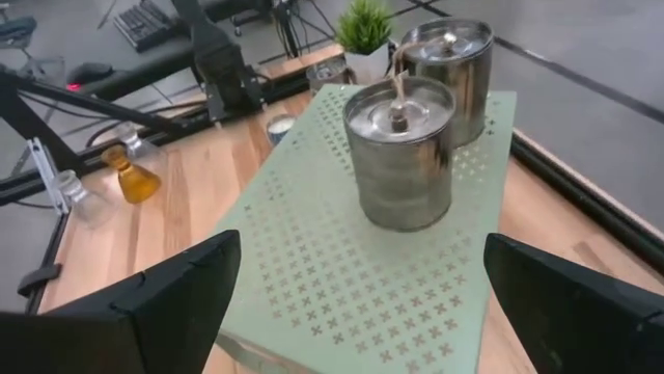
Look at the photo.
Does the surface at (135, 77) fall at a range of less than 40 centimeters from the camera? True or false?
False.
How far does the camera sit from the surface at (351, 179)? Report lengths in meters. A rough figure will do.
0.31 meters.
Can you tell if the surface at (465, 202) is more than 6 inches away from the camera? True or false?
True.
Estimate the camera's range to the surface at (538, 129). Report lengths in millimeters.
1765 millimeters.
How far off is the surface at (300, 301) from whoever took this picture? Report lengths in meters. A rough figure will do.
0.24 meters.
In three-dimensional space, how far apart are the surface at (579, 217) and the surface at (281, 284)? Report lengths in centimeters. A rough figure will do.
37 centimeters.
